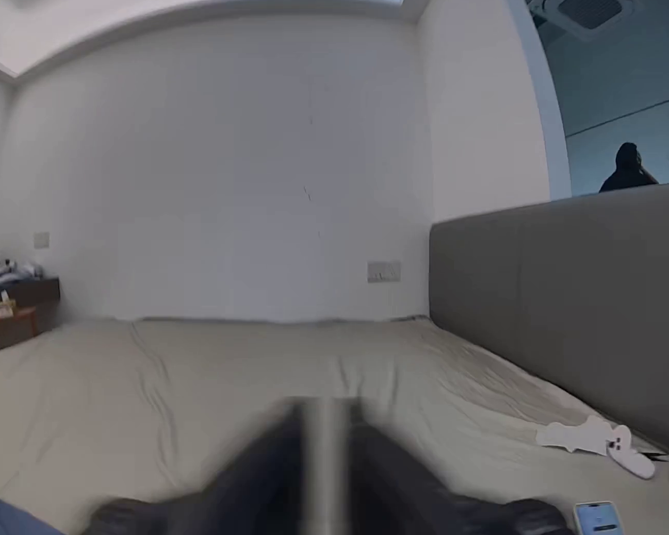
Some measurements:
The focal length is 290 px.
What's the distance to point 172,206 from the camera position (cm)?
138.6 centimetres
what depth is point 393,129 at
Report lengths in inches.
58.1 inches
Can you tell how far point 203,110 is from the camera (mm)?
1364 millimetres
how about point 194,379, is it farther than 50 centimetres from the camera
yes
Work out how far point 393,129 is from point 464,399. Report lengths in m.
1.377 metres
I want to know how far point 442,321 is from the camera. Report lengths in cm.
132.1 centimetres
